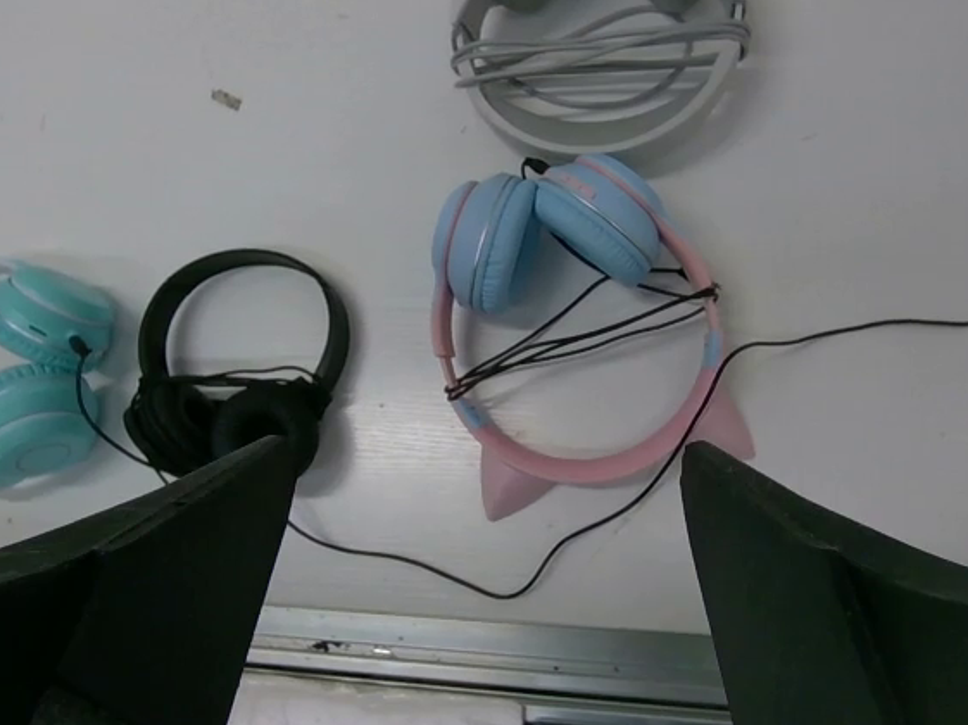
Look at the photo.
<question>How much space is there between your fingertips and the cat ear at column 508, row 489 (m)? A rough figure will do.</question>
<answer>0.29 m</answer>
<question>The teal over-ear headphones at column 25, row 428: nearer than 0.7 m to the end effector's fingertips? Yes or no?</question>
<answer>yes</answer>
